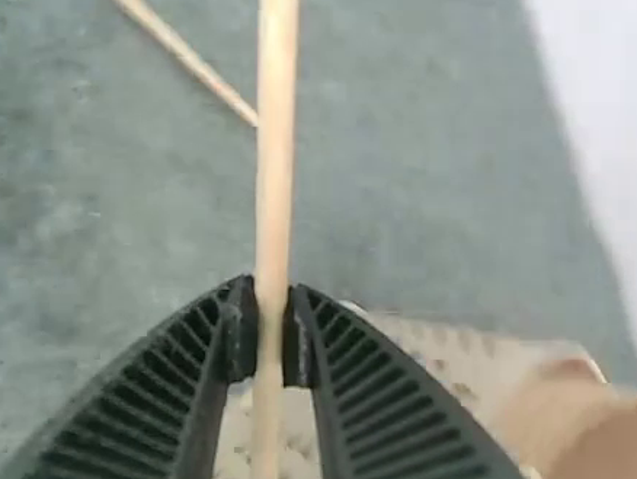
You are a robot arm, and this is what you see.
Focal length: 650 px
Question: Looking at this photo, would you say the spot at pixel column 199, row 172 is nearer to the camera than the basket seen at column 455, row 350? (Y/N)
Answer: N

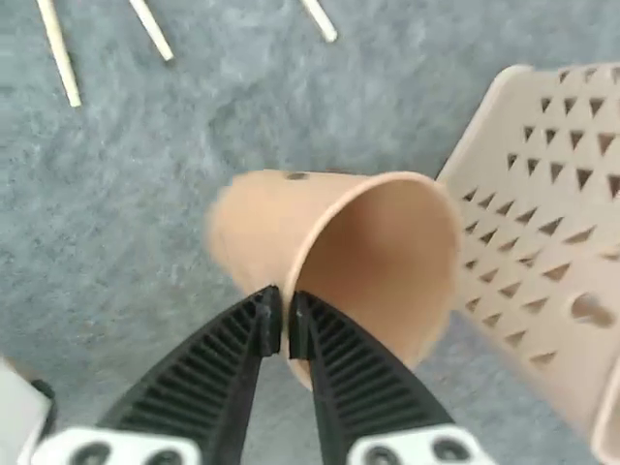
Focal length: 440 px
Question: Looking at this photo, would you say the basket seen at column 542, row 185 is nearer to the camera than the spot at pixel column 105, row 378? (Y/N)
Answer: Y

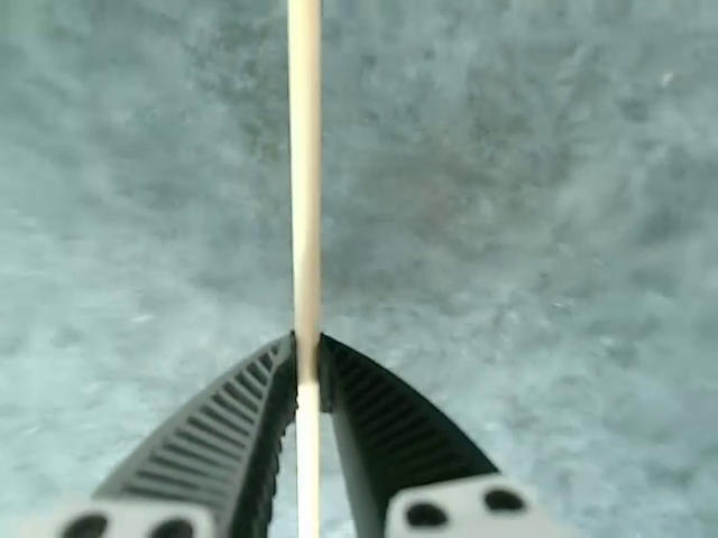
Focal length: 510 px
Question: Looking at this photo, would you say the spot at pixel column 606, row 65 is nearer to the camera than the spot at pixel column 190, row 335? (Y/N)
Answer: Y

